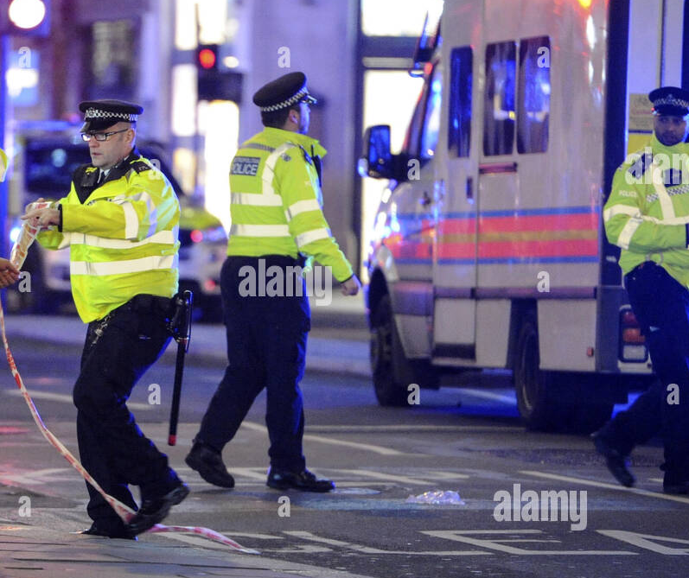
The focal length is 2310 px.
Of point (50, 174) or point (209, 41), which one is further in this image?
point (209, 41)

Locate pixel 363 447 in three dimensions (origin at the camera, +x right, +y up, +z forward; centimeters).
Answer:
(11, -91, 1334)

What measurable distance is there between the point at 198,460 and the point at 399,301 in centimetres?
480

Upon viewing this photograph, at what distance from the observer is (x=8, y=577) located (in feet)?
25.6

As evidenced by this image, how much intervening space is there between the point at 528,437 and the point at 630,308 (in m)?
1.66

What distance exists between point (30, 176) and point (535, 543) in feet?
63.1

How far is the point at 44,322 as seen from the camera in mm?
25343

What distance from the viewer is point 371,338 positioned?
1623cm

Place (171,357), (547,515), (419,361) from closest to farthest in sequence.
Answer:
(547,515)
(419,361)
(171,357)

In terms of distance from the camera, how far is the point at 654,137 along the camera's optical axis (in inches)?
458

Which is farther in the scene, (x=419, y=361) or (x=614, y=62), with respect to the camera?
(x=419, y=361)

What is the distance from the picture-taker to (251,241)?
11.4m

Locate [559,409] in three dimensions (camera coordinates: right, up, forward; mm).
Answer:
(1313, -739, 14123)

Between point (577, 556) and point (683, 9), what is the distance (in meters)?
4.99

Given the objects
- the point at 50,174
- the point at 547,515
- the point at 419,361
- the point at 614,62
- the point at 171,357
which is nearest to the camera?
the point at 547,515

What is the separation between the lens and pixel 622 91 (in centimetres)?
1323

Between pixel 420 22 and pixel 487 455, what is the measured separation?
22799 millimetres

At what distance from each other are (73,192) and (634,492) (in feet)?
11.9

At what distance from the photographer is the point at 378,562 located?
891 centimetres

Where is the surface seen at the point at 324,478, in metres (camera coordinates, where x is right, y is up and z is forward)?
(-0.10, -0.97, 11.78)

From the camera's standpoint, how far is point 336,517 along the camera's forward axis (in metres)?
10.3

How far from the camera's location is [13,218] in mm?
28950
